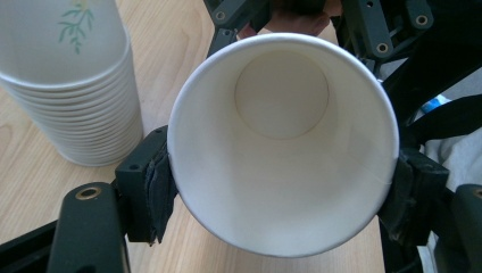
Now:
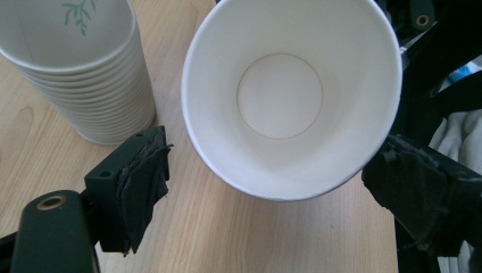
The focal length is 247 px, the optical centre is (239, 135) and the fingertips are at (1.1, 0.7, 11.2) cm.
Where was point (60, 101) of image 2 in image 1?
[44, 119]
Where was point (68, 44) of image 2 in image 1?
[60, 61]
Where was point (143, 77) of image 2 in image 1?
[133, 99]
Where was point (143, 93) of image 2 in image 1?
[131, 114]
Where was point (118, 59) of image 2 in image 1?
[109, 79]
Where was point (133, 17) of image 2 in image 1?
[127, 39]
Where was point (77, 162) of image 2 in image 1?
[56, 183]
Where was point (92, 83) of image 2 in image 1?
[80, 101]
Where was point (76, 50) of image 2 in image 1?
[67, 67]
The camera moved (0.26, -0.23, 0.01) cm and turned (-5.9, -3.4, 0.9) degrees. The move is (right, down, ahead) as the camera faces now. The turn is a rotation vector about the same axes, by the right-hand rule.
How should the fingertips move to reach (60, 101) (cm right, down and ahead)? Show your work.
Match in image 1: (44, 119)
Lens distortion: small
Corrected for the turn = (44, 119) rotated by (5.9, 3.4, -0.9) degrees = (64, 97)
Shift in x = 64 − 60 = 4 px, too small to triangulate
Depth by eye ≈ 15.2 cm
Right of the camera = (x − centre x) × depth ÷ focal length = (60 − 239) × 15.2 ÷ 247 = -11.0 cm
Down from the camera = (y − centre y) × depth ÷ focal length = (101 − 135) × 15.2 ÷ 247 = -2.1 cm
Offset = (right, down, depth) − fingertips = (-11.0, -2.1, 15.2) − (1.1, 0.7, 11.2) = (-12.1, -2.8, 4.0) cm
Would closing now pinch that exact spot? no
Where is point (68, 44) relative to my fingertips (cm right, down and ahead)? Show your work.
Match in image 1: (60, 61)
Lens distortion: small
Corrected for the turn = (60, 61) rotated by (5.9, 3.4, -0.9) degrees = (74, 39)
Shift in x = 74 − 68 = 6 px, too small to triangulate
Depth by eye ≈ 11.6 cm
Right of the camera = (x − centre x) × depth ÷ focal length = (68 − 239) × 11.6 ÷ 247 = -8.0 cm
Down from the camera = (y − centre y) × depth ÷ focal length = (44 − 135) × 11.6 ÷ 247 = -4.3 cm
Offset = (right, down, depth) − fingertips = (-8.0, -4.3, 11.6) − (1.1, 0.7, 11.2) = (-9.1, -5.0, 0.4) cm
Would closing now pinch that exact spot? no
